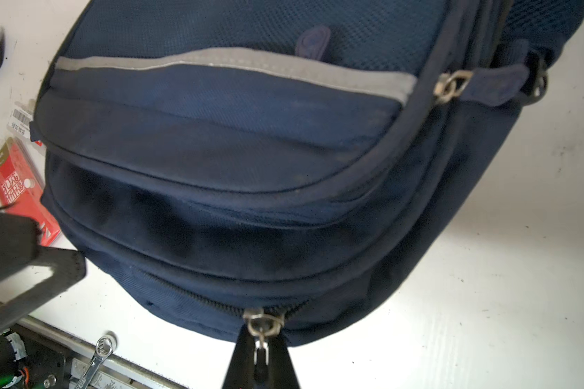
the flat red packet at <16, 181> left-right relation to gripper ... Left
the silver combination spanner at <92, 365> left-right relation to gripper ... Left
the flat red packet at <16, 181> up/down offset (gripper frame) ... 1.5 inches down
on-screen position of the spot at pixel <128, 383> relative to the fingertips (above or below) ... Below
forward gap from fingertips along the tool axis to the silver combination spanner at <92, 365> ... 4.5 inches
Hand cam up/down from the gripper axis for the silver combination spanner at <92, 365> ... Down
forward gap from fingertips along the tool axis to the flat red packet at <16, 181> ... 10.0 inches
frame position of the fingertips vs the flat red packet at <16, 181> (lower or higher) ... Lower
